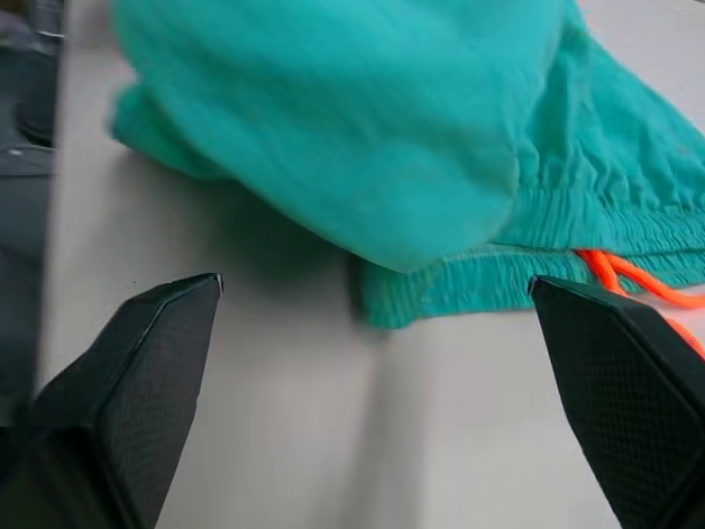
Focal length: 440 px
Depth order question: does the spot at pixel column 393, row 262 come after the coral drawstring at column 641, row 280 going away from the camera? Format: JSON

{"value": false}

